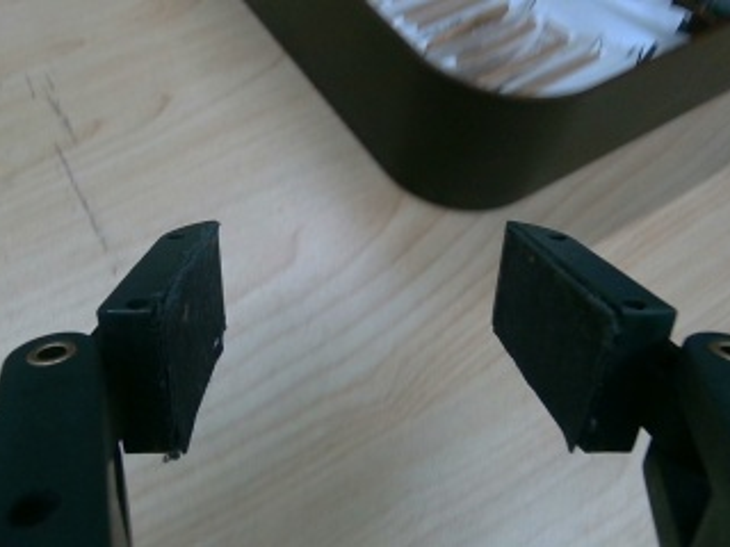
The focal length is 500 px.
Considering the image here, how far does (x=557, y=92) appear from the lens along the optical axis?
0.170 meters

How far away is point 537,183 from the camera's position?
0.701ft

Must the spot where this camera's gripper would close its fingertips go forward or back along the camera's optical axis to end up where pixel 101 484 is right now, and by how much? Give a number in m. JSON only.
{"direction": "back", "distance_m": 0.063}

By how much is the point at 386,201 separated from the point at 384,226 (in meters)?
0.013

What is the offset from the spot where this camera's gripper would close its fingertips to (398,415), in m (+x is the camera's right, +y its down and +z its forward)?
(0.010, 0.047, 0.059)

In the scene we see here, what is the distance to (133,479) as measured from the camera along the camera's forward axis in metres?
0.151

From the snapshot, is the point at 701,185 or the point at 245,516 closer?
the point at 245,516

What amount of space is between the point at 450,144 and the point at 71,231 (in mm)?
151

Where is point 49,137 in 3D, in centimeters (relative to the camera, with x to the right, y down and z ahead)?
(-14.1, -6.1, 21.0)

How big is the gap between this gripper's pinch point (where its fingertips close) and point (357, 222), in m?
0.097

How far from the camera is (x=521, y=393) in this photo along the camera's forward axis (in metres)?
0.180

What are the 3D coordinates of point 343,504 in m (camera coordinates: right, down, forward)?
(-0.007, 0.073, 0.156)

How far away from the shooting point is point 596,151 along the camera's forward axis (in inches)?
8.84

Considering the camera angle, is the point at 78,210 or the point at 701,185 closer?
the point at 78,210

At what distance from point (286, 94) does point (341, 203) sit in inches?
2.72

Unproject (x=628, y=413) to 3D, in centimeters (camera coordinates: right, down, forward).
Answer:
(4.2, 2.2, 8.2)

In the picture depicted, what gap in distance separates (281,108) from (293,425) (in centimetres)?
14.7

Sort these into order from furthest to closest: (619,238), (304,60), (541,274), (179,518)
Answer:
(304,60)
(619,238)
(179,518)
(541,274)

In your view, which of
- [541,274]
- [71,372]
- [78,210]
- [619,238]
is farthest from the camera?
[619,238]

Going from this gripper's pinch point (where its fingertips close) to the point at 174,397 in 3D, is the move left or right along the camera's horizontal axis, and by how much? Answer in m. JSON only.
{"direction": "left", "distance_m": 0.031}

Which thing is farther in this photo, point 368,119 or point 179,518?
point 368,119

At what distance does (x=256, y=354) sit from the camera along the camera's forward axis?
175 mm

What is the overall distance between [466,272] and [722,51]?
0.138 meters

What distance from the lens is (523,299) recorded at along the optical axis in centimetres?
10.1

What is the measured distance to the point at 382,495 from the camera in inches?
6.23

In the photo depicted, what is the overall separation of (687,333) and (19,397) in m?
0.218

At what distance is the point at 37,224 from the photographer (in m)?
0.189
